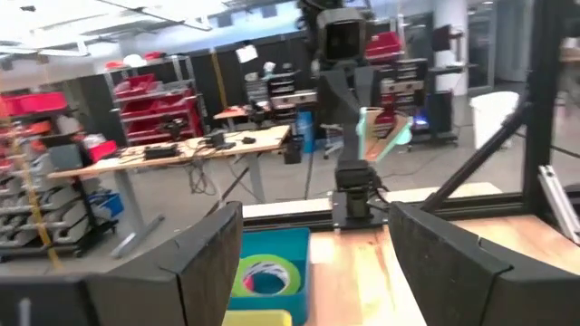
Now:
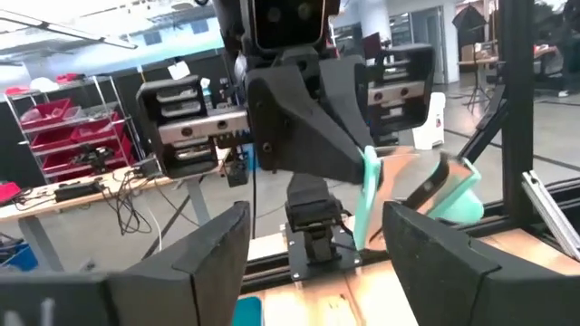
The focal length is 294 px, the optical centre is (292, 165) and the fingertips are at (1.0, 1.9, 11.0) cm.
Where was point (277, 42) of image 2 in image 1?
[336, 56]
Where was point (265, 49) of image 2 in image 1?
[329, 59]
